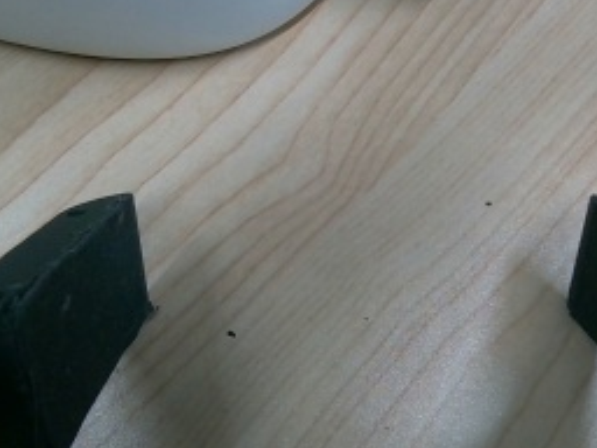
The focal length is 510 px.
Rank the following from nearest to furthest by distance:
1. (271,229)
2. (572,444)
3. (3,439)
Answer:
1. (3,439)
2. (572,444)
3. (271,229)

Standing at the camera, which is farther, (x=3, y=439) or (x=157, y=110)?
(x=157, y=110)

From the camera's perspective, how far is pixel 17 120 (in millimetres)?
121

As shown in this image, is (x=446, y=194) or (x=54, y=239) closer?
(x=54, y=239)

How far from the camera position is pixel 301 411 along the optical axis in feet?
0.30

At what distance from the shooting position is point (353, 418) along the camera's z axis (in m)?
0.09

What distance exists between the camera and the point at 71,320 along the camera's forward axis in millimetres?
71

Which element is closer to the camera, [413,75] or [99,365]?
[99,365]

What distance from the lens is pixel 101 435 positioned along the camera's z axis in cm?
9.1

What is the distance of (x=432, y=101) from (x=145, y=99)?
0.07 m

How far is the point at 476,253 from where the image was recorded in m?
0.10

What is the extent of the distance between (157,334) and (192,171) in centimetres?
3.6

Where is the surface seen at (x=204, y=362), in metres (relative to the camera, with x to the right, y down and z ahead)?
(-0.018, 0.026, 0.096)

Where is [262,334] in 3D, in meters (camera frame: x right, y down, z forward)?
(-0.007, 0.021, 0.097)

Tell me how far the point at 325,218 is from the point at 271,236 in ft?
0.04

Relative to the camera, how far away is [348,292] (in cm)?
10.0

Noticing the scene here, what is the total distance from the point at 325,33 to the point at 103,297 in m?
0.09

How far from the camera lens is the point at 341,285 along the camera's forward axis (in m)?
0.10

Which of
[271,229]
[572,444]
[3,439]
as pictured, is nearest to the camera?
[3,439]

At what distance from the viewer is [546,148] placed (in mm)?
113

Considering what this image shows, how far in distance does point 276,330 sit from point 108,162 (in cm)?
5.4

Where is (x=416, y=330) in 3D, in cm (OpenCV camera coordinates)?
(2.3, 2.1, 9.7)

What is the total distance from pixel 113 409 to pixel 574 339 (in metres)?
0.09
